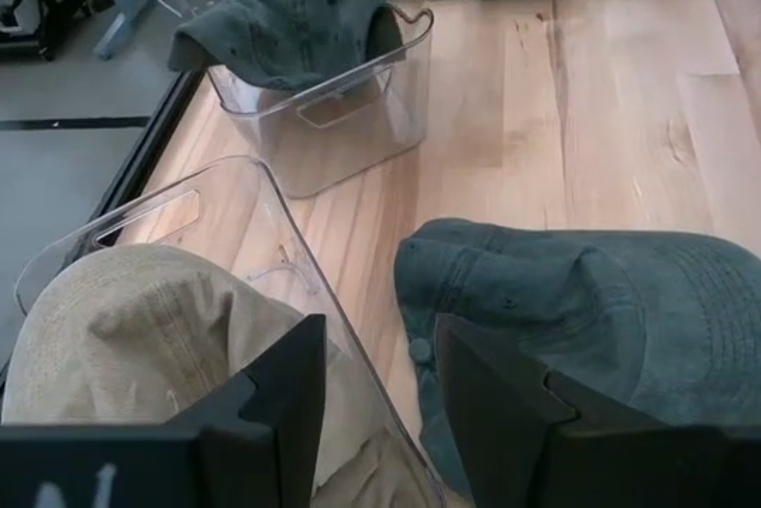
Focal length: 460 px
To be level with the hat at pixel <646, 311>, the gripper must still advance 12.4 cm.
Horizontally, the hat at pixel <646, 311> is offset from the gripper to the right.
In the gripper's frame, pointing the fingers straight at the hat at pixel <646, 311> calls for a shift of 15.3 cm right and 5.5 cm down.
